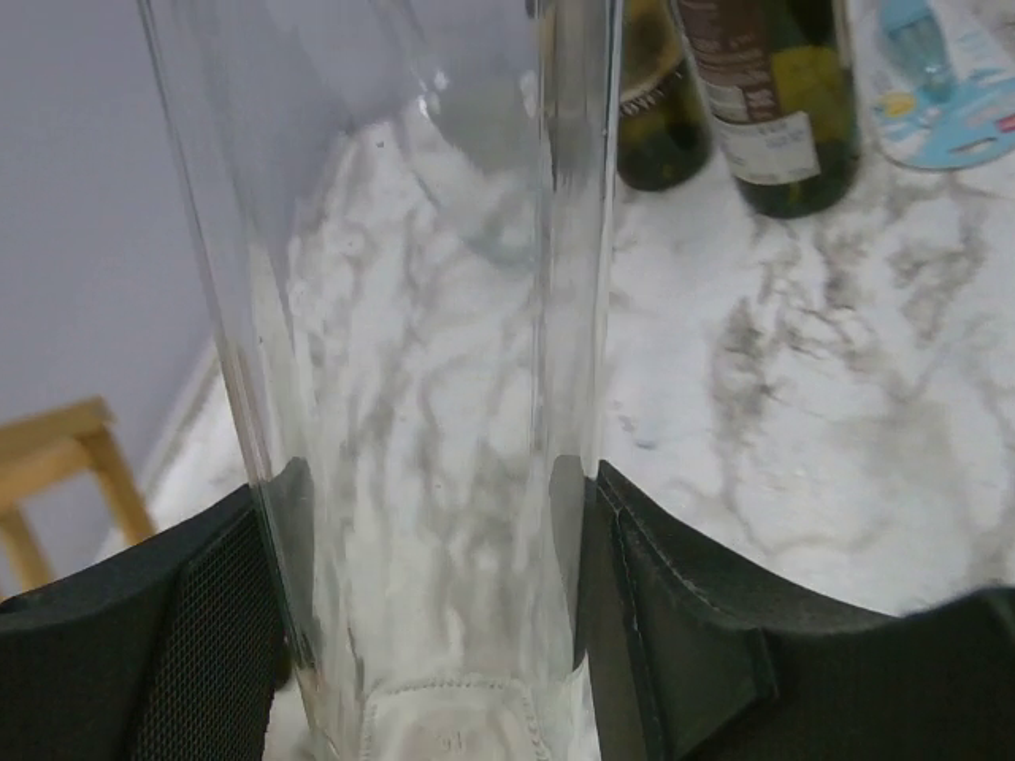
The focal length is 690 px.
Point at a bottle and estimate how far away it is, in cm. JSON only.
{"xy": [771, 54], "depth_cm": 33.6}
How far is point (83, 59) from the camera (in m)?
0.610
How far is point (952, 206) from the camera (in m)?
0.376
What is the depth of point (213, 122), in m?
0.073
